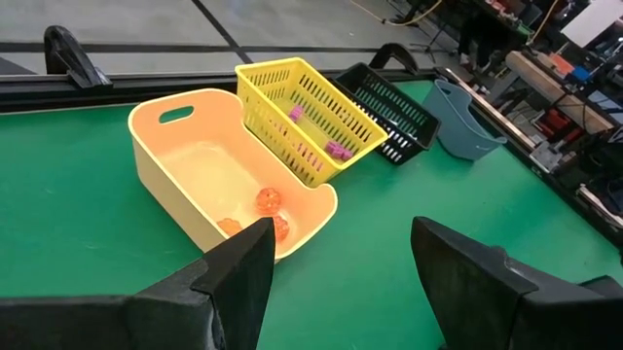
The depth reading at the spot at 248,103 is 32.0 cm.
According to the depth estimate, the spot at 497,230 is 45.1 cm from the camera.
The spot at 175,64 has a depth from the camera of 165.5 cm.
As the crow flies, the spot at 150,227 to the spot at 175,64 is 167.5 cm.
